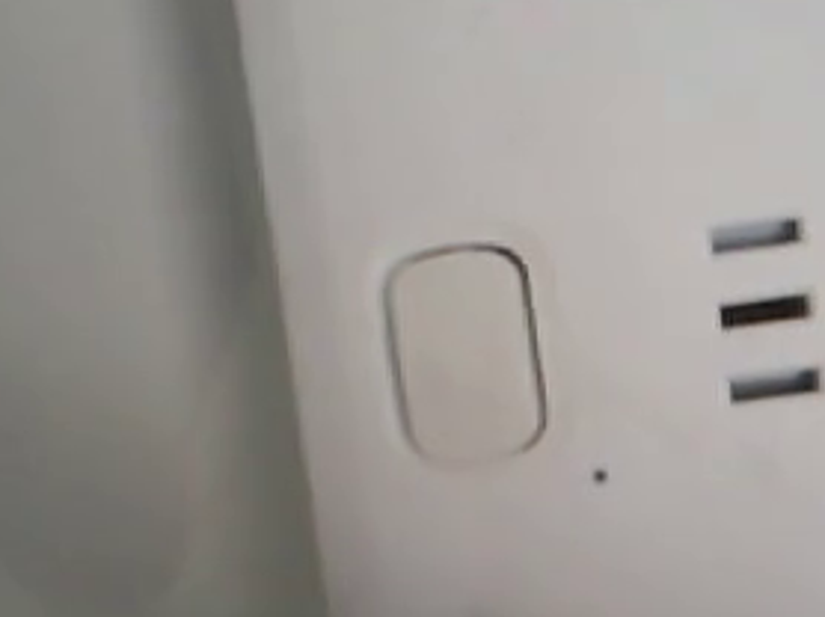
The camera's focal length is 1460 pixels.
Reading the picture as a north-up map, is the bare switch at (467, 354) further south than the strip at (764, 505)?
No.

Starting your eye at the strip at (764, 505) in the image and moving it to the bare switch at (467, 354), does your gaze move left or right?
Left.

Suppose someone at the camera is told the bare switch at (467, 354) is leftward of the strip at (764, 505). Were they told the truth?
Yes.

